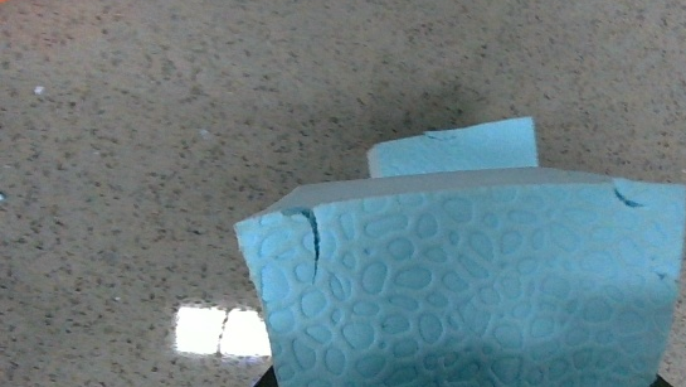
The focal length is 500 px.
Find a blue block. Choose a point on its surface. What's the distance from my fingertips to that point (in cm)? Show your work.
Where the fingertips would meet: pixel (446, 344), depth ≈ 10.2 cm
Blue block: pixel (468, 322), depth ≈ 6.7 cm
Forward = object depth - fingertip depth = 6.7 - 10.2 = -3.5 cm
Right of the fingertips ≈ 0.0 cm
Down from the fingertips ≈ -1.0 cm
Distance = √(forward² + right² + down²) = √((-3.5)² + 0.0² + (-1.0)²) = 3.6 cm
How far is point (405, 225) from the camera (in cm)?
6.5
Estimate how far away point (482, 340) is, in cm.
6.8
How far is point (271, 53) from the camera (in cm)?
21.9
